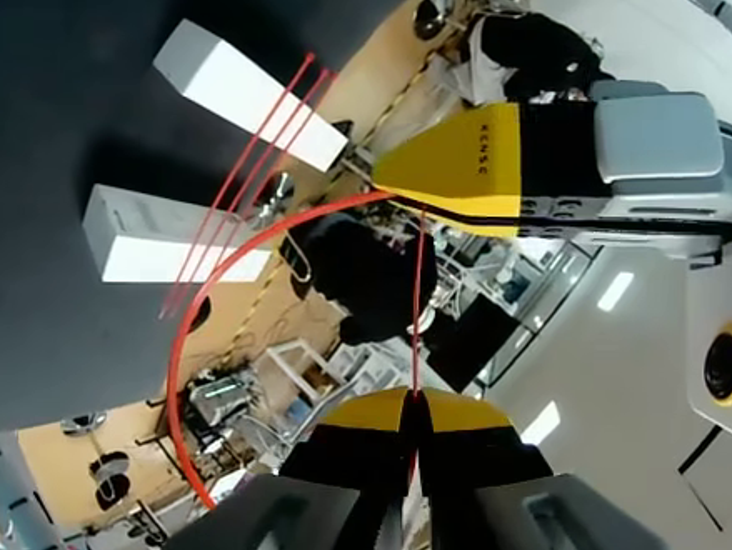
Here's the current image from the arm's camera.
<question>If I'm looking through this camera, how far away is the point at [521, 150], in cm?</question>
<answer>7.4 centimeters</answer>
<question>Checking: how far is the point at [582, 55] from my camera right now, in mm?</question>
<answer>1208 millimeters</answer>
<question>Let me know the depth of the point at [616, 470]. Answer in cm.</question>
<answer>158.3 centimeters</answer>
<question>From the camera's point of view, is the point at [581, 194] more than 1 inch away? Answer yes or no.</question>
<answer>Yes</answer>
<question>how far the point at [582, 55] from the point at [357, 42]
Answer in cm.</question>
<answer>143.4 centimeters</answer>
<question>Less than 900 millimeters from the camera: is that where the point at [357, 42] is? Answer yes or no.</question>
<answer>Yes</answer>
